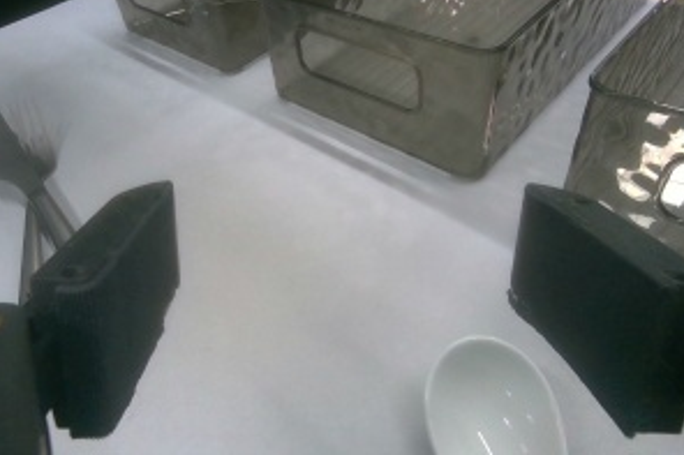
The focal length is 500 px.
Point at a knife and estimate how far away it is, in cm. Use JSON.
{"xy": [12, 165], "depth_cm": 30.3}
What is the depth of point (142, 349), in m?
0.081
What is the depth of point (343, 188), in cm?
27.0
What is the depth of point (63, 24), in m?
0.476
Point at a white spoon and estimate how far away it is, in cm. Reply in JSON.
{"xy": [493, 409], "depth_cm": 16.8}
